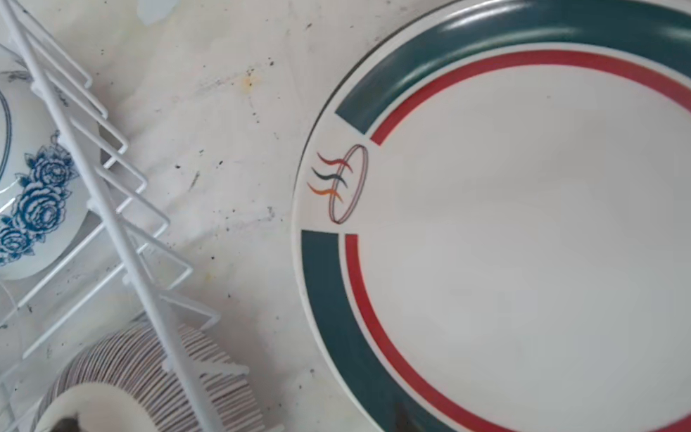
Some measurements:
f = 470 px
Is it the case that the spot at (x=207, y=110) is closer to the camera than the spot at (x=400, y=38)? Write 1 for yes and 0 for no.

0

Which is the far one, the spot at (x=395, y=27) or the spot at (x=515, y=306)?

the spot at (x=395, y=27)

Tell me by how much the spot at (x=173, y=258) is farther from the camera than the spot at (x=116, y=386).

roughly 73 mm

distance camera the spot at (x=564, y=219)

roughly 216 mm

